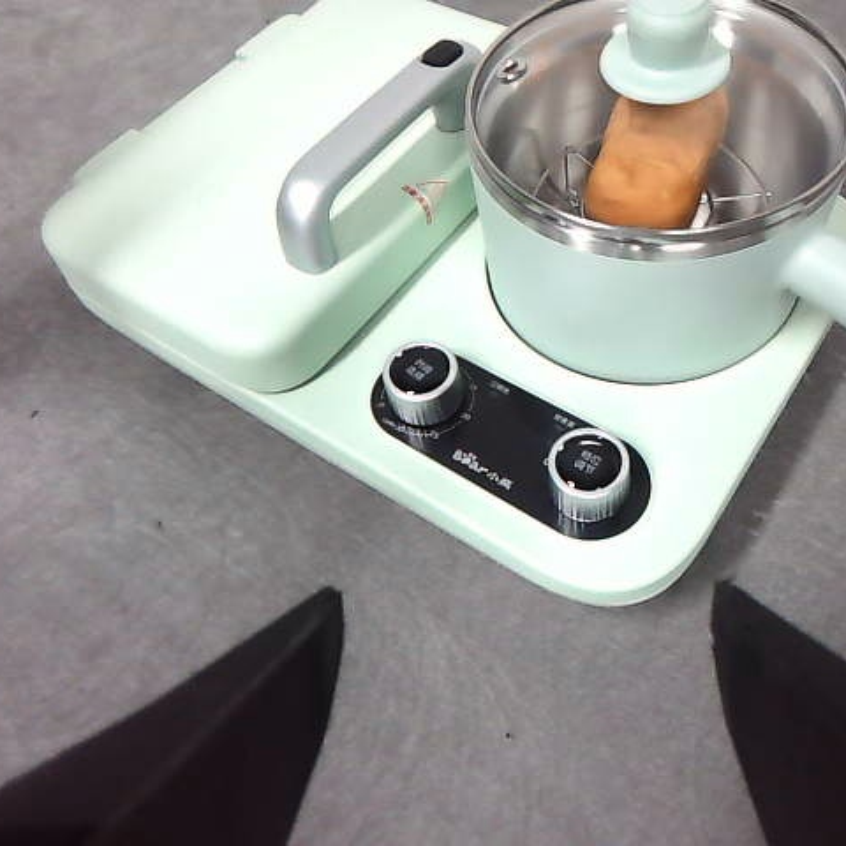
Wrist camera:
Ignoring left-right and up-down, how far ahead of the fingers along the approach axis is the orange-brown potato located at (651, 157)? (in cm) Leave out the unit.

23.1

Which side would I find the orange-brown potato located at (651, 157) on relative to my fingers, left or right?

right

In the wrist cam, what up/down offset separates the end effector's pointing axis from the small steamer located at (651, 300)? (in cm) Leave out the unit. Positive means up.

+0.5

Side offset from my fingertips to the small steamer located at (651, 300)? (in cm) Leave out the unit. Use signs: + is right.

+4.8

In this camera frame, is the orange-brown potato located at (651, 157) above or below where the gripper is pointing, i.e. should it move up or down?

up

